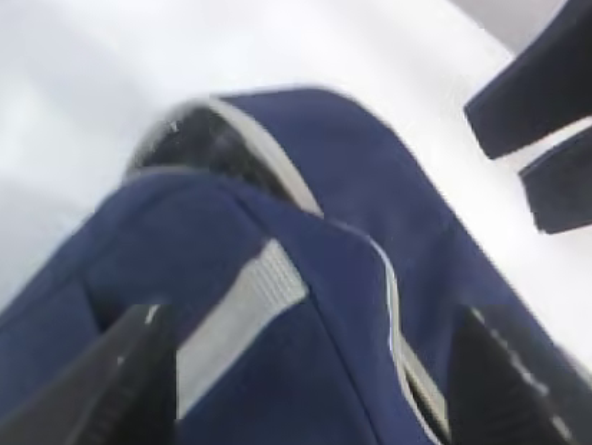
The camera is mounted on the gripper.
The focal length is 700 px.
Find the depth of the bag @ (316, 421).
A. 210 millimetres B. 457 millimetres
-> A. 210 millimetres
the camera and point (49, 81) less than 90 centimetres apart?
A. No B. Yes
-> B. Yes
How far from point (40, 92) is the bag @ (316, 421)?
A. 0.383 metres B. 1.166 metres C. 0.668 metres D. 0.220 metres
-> A. 0.383 metres
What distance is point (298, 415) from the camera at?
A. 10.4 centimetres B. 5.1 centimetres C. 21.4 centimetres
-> C. 21.4 centimetres
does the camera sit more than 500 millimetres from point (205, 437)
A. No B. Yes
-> A. No
